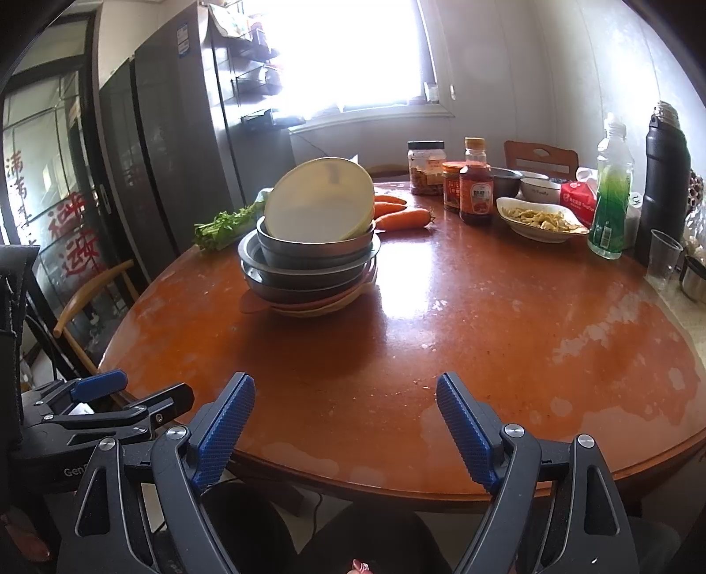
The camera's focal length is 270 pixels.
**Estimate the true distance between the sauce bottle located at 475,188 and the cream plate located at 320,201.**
Approximately 0.280 meters

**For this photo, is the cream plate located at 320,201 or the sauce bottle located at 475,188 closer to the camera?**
The cream plate

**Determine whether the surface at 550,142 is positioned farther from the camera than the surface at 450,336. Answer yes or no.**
Yes

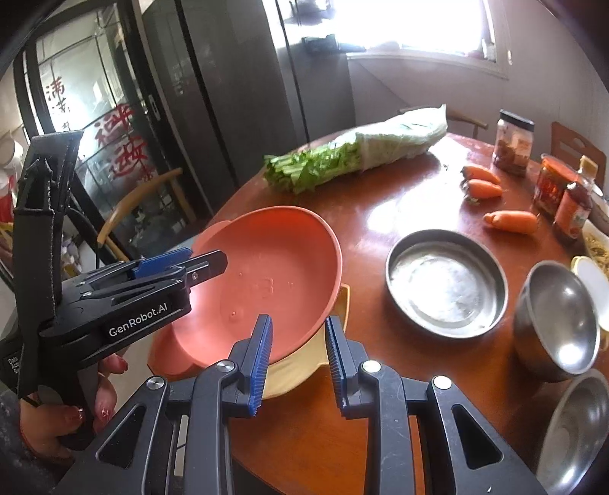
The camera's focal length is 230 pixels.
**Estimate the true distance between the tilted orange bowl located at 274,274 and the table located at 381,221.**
Approximately 0.184 meters

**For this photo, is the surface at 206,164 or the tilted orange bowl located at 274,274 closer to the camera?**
The tilted orange bowl located at 274,274

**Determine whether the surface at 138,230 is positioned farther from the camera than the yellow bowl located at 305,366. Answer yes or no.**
Yes

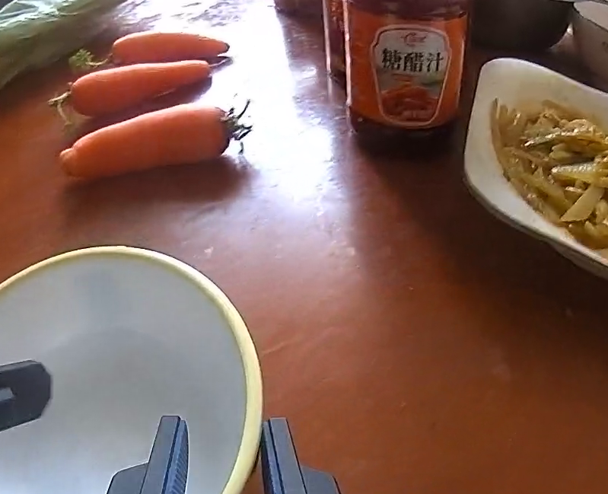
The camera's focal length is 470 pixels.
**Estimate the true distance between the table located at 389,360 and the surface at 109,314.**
Approximately 0.099 meters

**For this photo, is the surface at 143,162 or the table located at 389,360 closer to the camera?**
The table located at 389,360

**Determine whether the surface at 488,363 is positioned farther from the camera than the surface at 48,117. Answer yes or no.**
No

